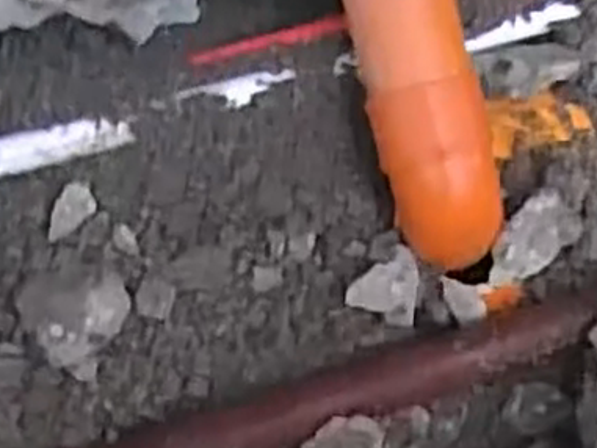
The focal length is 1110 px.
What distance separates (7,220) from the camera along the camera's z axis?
63.6 cm

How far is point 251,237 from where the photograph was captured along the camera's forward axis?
2.067 feet

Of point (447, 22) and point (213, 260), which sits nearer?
point (447, 22)

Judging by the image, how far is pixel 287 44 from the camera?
2.050 feet

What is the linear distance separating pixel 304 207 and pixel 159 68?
0.362 feet

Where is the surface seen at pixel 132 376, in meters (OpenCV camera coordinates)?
(-0.091, 0.084, 0.630)

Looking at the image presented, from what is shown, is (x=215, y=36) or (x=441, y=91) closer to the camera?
(x=441, y=91)

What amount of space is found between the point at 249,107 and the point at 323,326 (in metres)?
0.127

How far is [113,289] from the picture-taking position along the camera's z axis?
2.049 ft

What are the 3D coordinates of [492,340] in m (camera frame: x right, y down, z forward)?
(0.104, 0.063, 0.590)

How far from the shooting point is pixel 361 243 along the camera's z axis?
0.613 m

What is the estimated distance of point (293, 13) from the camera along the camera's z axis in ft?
2.273

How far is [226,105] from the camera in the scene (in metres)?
0.612

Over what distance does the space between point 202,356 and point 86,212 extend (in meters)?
0.102

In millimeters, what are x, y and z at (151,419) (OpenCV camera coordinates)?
(-81, 108, 630)

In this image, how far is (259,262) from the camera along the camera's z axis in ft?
2.062

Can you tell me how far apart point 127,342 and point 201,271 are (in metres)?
0.056

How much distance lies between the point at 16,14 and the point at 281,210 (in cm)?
17.0

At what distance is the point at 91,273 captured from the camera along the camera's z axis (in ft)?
2.064

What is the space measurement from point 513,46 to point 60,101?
0.256 metres
